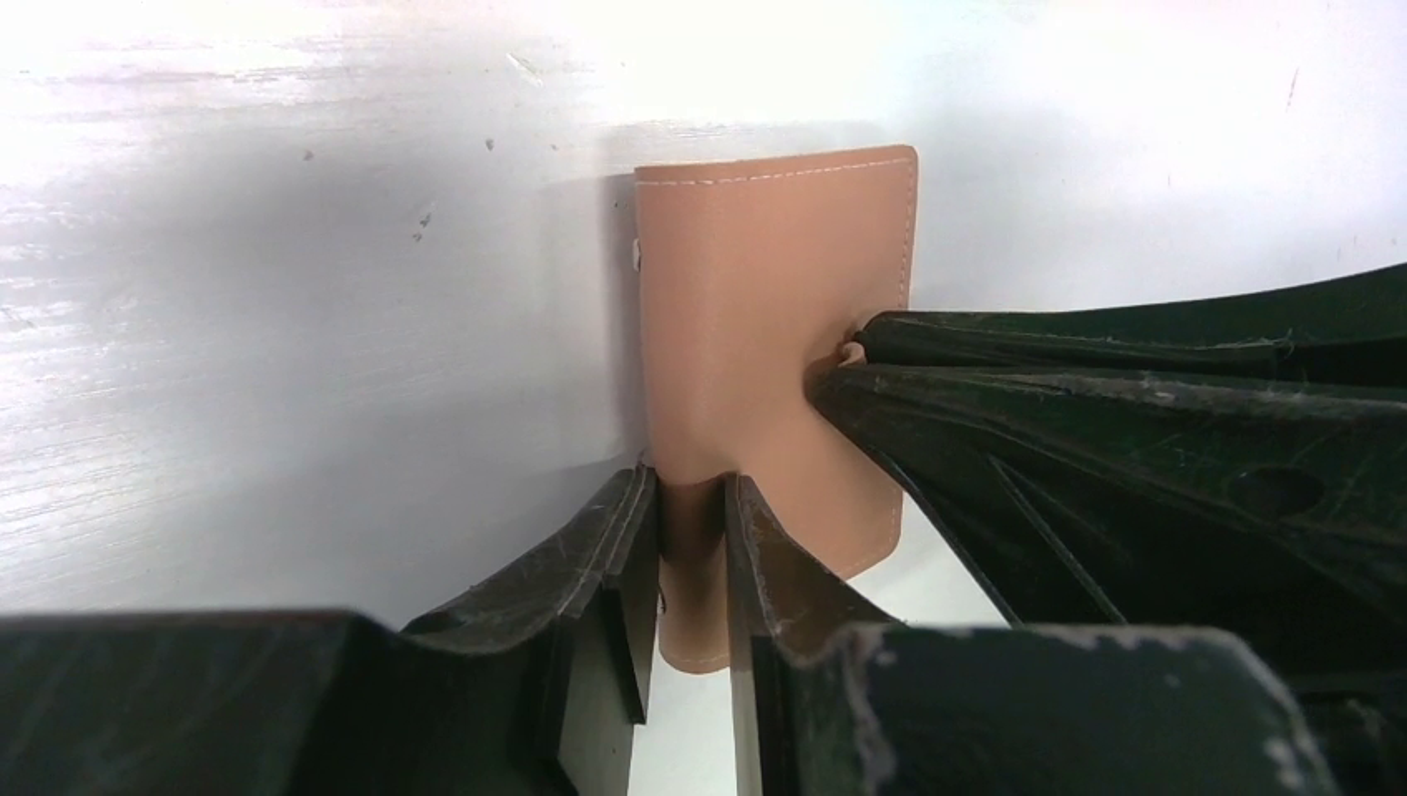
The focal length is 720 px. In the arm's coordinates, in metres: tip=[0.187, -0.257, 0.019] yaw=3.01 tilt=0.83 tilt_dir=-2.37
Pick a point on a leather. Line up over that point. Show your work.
Leather: pixel (772, 315)
Spot straight below the gripper: (690, 486)
Error right in the image ≈ 0.015 m
Error up in the image ≈ 0.035 m
Image right, in the arm's axes = (cos(yaw), sin(yaw)) = (cos(3.01), sin(3.01)) = (-0.991, 0.131)
Image up, in the arm's axes = (-sin(yaw), cos(yaw)) = (-0.131, -0.991)
Move = error right · image right + error up · image up = 0.015 · (-0.991, 0.131) + 0.035 · (-0.131, -0.991) = (-0.019, -0.033) m
Target = tip + move = (0.187, -0.257) + (-0.019, -0.033) = (0.168, -0.290) m
Distance to move = √((-0.019)² + (-0.033)²) = 0.038 m
Lined up before the move (within 0.02 m)? 0.038 ≥ 0.02, so no
